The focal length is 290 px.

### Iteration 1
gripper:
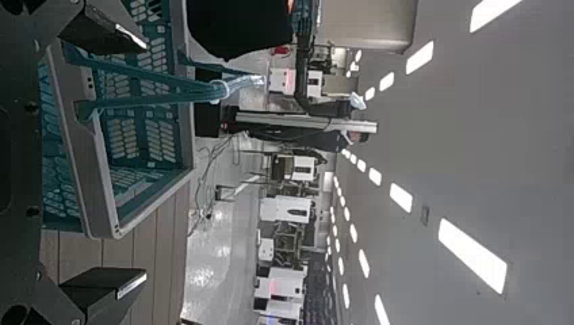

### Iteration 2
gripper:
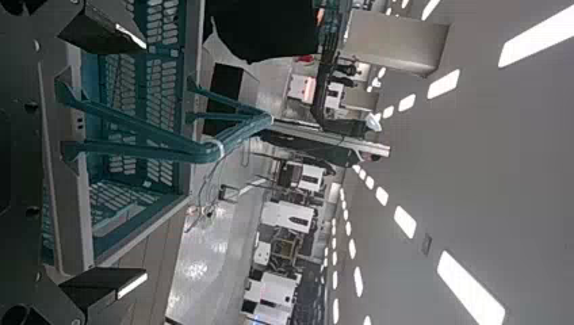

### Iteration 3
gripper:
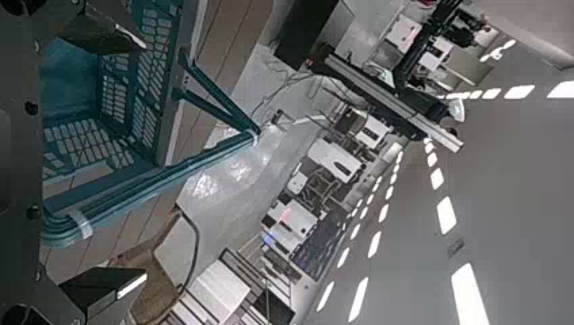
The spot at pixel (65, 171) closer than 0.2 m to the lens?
no

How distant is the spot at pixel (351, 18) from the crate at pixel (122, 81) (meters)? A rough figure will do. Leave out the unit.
2.3

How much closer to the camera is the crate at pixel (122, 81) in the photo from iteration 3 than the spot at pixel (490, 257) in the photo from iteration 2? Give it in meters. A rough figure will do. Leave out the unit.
2.2

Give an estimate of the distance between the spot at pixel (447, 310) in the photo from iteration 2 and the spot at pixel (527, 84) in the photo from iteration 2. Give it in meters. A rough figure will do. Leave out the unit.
2.4

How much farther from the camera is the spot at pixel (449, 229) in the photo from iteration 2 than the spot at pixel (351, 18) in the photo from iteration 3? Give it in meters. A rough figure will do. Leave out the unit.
1.1

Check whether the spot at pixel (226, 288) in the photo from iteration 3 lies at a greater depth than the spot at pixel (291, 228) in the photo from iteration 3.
no

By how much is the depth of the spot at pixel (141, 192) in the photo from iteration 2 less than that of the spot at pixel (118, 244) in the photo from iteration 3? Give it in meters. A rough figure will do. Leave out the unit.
0.3

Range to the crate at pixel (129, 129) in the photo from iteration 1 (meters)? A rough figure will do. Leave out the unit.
0.4

